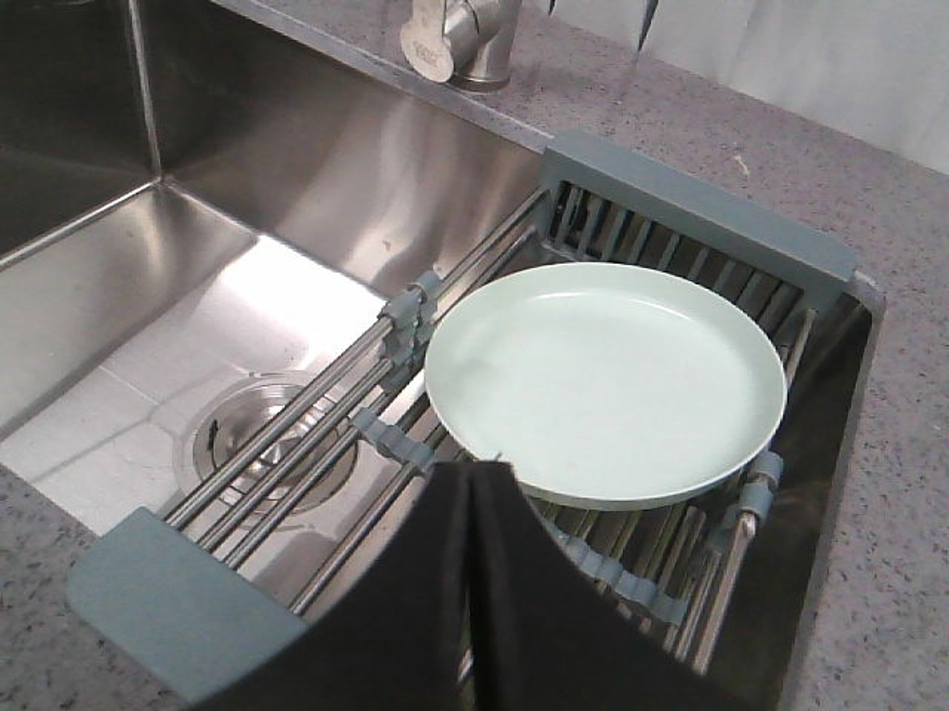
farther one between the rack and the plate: plate
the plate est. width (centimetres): 16.6
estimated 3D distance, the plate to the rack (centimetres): 23.3
